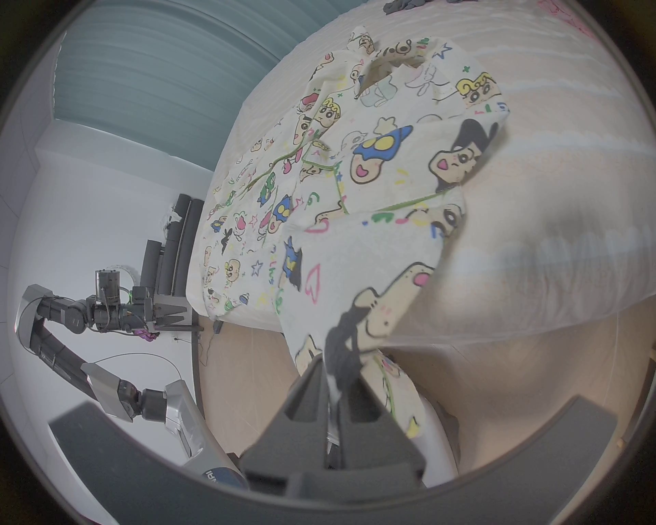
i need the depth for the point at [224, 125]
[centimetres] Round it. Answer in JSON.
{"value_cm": 140}

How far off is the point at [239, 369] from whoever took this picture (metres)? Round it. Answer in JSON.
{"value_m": 1.03}

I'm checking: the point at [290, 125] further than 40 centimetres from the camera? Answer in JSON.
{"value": false}

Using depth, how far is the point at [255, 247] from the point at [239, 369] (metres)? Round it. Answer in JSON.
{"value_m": 1.21}

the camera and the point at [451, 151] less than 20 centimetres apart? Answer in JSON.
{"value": true}

